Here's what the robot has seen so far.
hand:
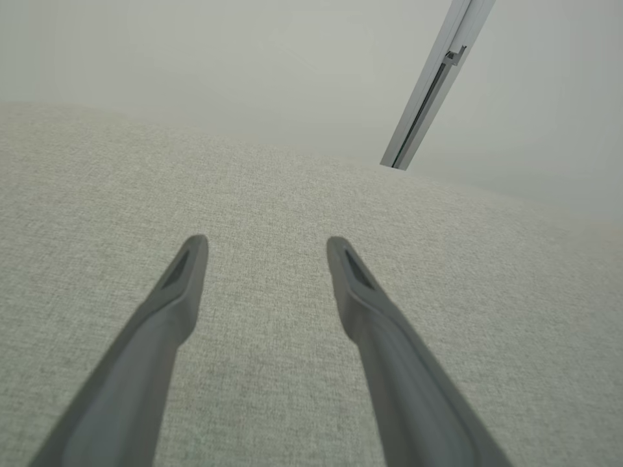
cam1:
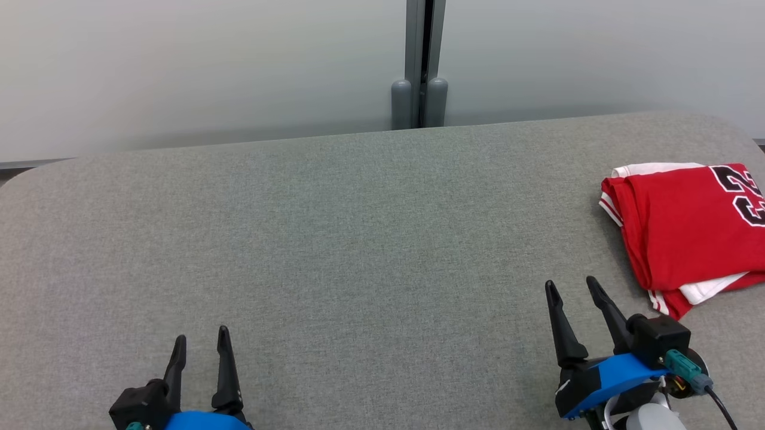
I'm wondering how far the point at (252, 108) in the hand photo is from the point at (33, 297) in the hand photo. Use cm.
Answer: 58.5 centimeters.
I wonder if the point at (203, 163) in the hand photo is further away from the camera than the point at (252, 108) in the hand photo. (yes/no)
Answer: No.
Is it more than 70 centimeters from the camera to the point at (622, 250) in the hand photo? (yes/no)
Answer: No.
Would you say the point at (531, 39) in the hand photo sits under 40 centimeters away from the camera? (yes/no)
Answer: No.
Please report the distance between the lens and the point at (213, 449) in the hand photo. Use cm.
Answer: 12.6 centimeters.
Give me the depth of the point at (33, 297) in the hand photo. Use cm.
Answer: 14.7 centimeters.
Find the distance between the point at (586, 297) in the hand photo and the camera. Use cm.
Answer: 28.2 centimeters.
